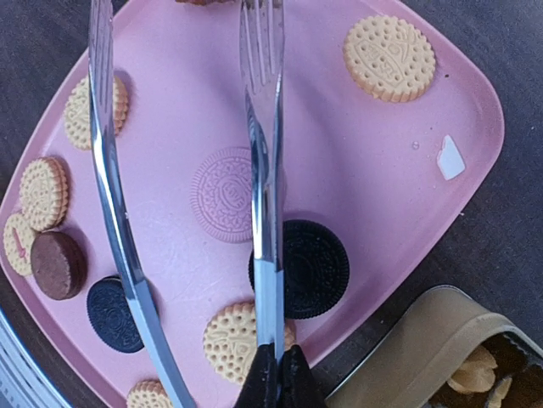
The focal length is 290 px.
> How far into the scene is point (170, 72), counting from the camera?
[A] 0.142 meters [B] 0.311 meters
[A] 0.142 meters
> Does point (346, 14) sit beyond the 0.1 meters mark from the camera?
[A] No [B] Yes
[B] Yes
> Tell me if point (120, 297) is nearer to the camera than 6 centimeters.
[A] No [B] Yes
[A] No
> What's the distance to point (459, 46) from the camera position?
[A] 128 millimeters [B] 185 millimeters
[A] 128 millimeters
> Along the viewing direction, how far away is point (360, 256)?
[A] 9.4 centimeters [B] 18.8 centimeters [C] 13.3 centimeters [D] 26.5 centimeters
[C] 13.3 centimeters
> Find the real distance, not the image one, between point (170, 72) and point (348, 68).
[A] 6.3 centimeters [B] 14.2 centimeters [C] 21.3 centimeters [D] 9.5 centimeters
[D] 9.5 centimeters
